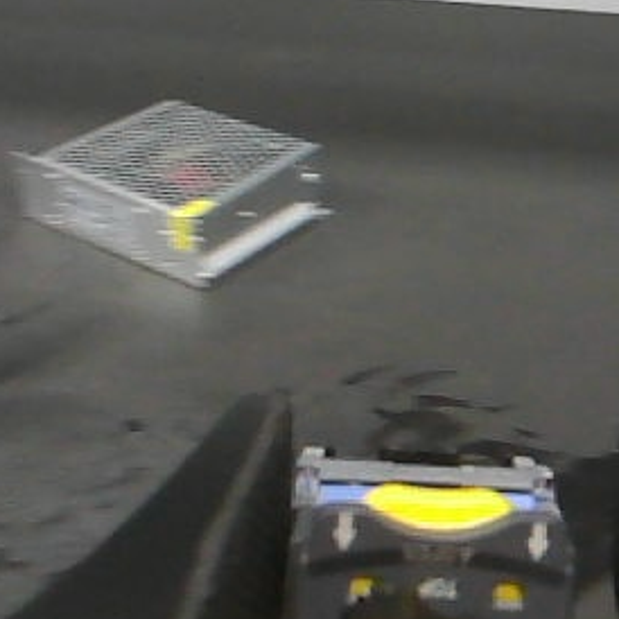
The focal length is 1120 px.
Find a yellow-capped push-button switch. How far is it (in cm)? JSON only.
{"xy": [419, 504], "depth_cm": 10.8}
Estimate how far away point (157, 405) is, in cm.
46.4
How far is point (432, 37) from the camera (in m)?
0.874
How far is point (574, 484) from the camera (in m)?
0.429
